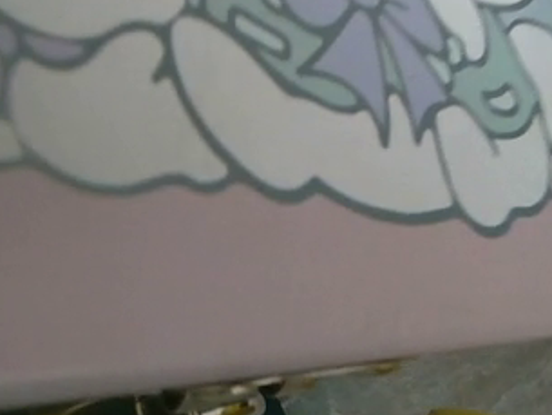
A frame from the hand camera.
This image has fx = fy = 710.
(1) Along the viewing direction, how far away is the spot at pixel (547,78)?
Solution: The spot at pixel (547,78) has a depth from the camera of 7.2cm.
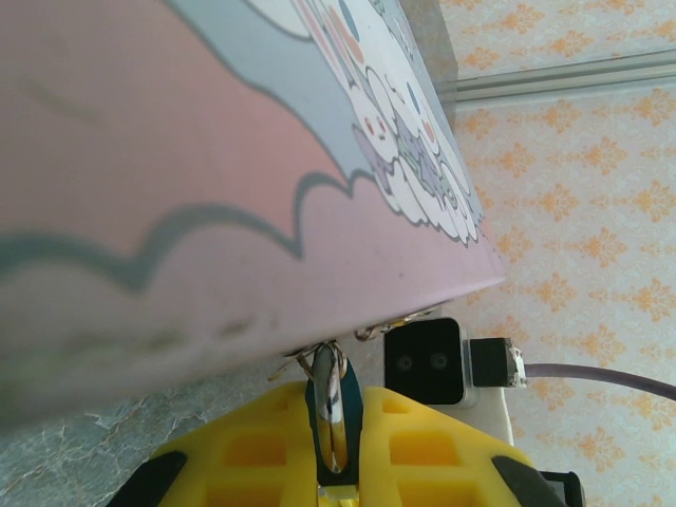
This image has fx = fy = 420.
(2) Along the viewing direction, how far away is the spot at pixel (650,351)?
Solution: The spot at pixel (650,351) has a depth from the camera of 56.5cm.
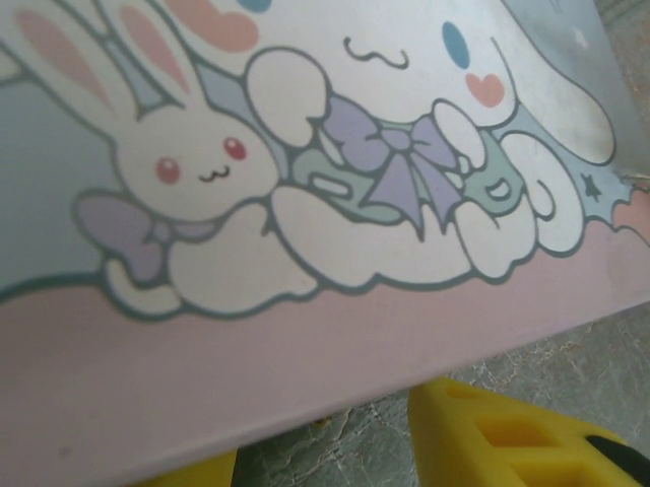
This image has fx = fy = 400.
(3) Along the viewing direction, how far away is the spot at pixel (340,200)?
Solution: The spot at pixel (340,200) has a depth from the camera of 5.9cm.
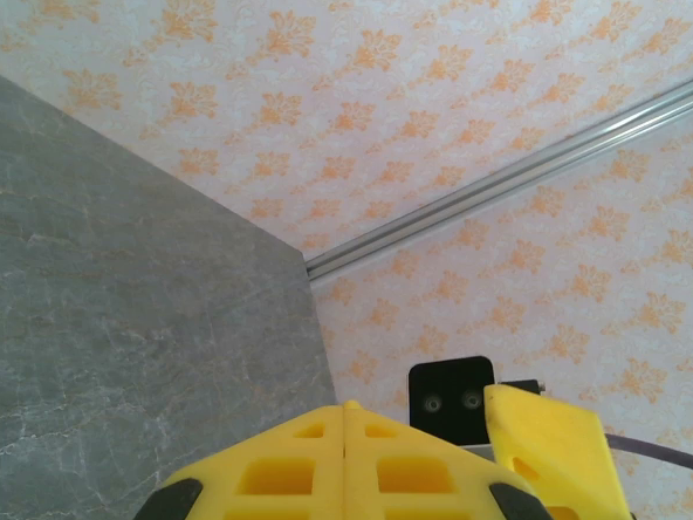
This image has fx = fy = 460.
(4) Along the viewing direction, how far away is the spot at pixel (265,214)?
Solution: The spot at pixel (265,214) has a depth from the camera of 69.9cm.
